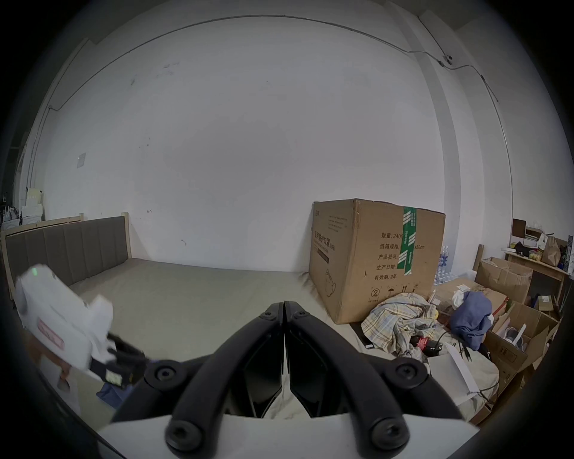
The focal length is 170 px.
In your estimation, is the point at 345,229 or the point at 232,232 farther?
the point at 232,232

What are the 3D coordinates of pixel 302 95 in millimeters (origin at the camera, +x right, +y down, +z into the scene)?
(117, -1011, 1015)

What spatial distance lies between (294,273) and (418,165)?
1443mm

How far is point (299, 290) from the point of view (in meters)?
0.89

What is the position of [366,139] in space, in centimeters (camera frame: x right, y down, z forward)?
(61.0, -69.6, 109.7)

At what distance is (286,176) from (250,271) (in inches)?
26.96

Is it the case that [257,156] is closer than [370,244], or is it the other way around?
[370,244]

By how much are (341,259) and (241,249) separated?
2.408 feet

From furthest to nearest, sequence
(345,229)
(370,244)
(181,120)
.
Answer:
(181,120), (345,229), (370,244)

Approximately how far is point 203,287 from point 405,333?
927mm

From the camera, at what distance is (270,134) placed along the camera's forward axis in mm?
1044

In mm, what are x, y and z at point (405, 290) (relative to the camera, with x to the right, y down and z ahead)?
(519, 267, 597)

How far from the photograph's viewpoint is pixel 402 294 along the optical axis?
0.57 meters

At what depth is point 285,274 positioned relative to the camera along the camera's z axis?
1098 millimetres

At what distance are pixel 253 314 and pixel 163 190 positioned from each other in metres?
1.08

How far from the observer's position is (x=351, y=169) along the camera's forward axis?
1123 mm

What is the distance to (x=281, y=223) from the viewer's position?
1.14 metres

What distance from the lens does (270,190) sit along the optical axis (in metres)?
1.10

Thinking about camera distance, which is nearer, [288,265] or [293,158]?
[293,158]

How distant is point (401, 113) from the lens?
108.0 cm

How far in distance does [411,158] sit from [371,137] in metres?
0.45

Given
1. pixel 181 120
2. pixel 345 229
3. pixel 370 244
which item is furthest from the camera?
pixel 181 120

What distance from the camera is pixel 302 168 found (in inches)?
43.20
